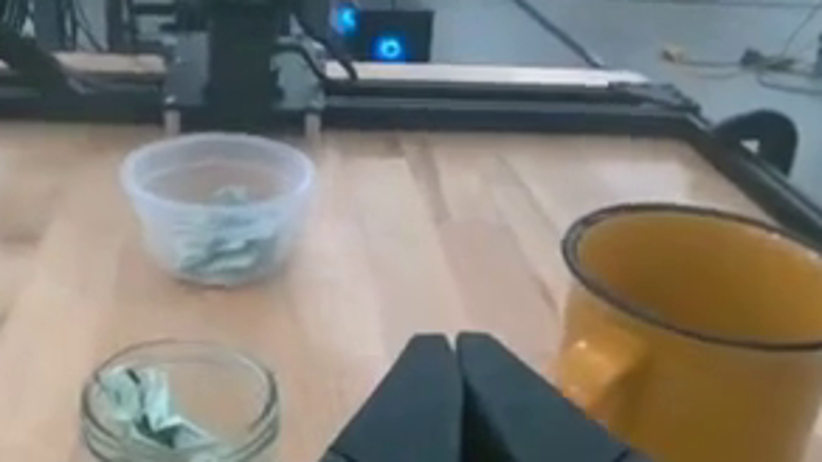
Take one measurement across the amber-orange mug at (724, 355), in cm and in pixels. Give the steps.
Actual span ≈ 9.4 cm
Edges: (571, 280), (821, 403)
Apparent span = √((821 − 571)² + (403 − 280)²) = 279 px
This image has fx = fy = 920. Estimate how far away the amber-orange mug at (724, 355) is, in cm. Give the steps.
Distance from the camera = focal length × actual span ÷ apparent span = 920 × 9.4 ÷ 279 = 31.0 cm
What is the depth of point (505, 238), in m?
0.560
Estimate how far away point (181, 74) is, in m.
0.708
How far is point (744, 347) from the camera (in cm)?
29.1
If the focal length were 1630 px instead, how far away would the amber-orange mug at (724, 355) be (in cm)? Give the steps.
Distance from the camera = focal length × actual span ÷ apparent span = 1630 × 9.4 ÷ 279 = 54.9 cm
